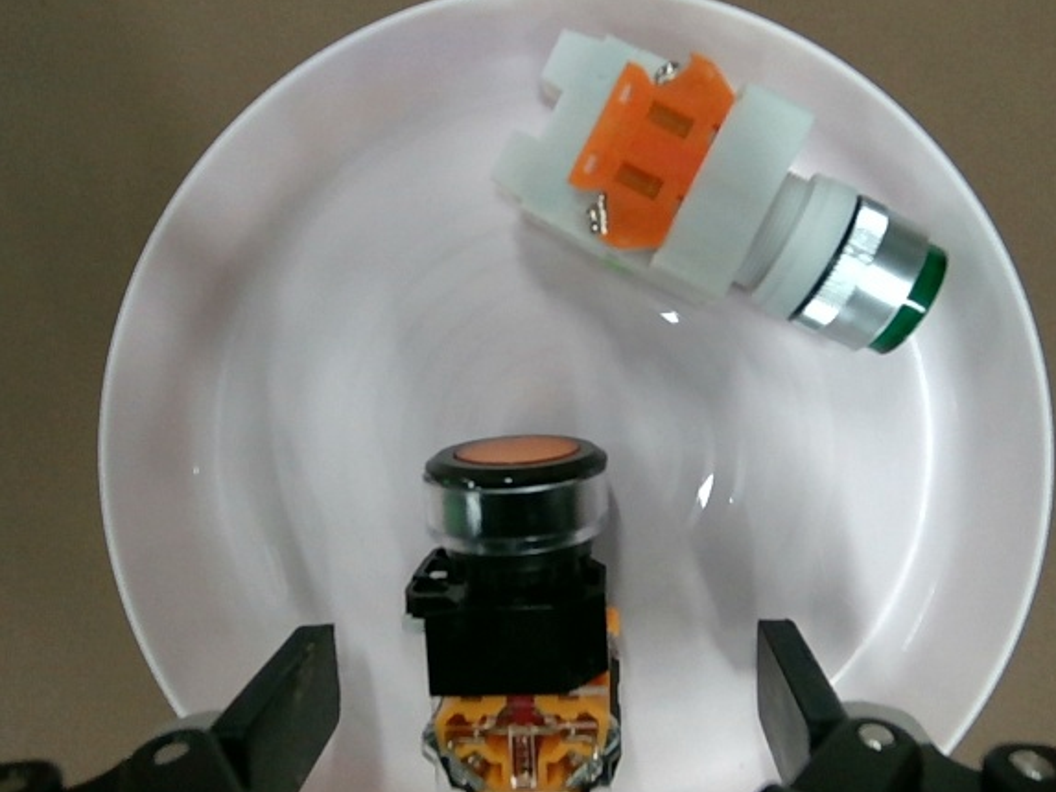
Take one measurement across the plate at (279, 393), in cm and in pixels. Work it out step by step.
Real size ≈ 18.2 cm
Edge pixels: (102, 396), (1049, 396)
Size in pixels = 1049 - 102 = 947 px
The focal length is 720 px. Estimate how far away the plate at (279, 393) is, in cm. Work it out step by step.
Depth = focal length × real size / size in pixels = 720 × 18.2 / 947 = 13.8 cm
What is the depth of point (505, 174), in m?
0.136
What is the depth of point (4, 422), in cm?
15.9
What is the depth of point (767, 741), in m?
0.141
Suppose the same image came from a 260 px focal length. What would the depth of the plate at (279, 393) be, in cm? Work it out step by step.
Depth = focal length × real size / size in pixels = 260 × 18.2 / 947 = 5.0 cm
